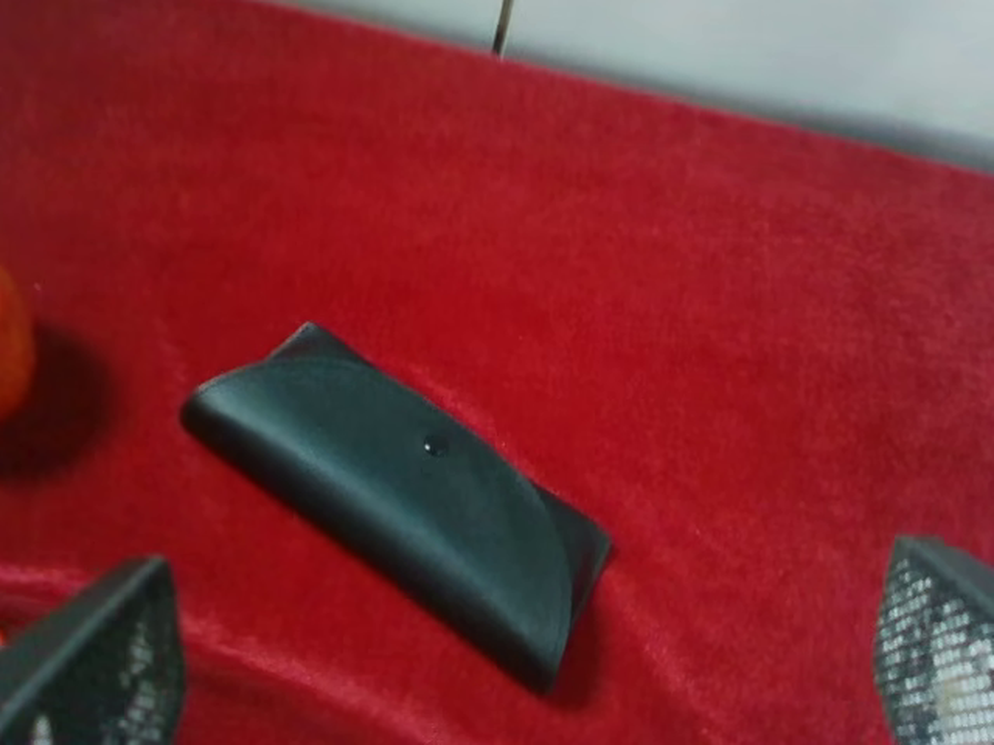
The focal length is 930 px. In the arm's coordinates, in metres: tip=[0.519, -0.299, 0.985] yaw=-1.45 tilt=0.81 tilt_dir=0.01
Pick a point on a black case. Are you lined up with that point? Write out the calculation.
Black case: pixel (406, 497)
Where the gripper would land if lowered vertically: (429, 736)
Gap right in the picture ≈ -0.013 m
Gap up in the picture ≈ 0.083 m
Picture right, in the arm's axes = (cos(yaw), sin(yaw)) = (cos(-1.45), sin(-1.45)) = (0.121, -0.993)
Picture up, in the arm's axes = (-sin(yaw), cos(yaw)) = (0.993, 0.121)
Move = gap right · picture right + gap up · picture up = -0.013 · (0.121, -0.993) + 0.083 · (0.993, 0.121) = (0.081, 0.023) m
Target = tip + move = (0.519, -0.299) + (0.081, 0.023) = (0.600, -0.276) m
Length of the move = √(0.081² + 0.023²) = 0.084 m
Lined up (within 0.02 m)? 0.084 ≥ 0.02, so no
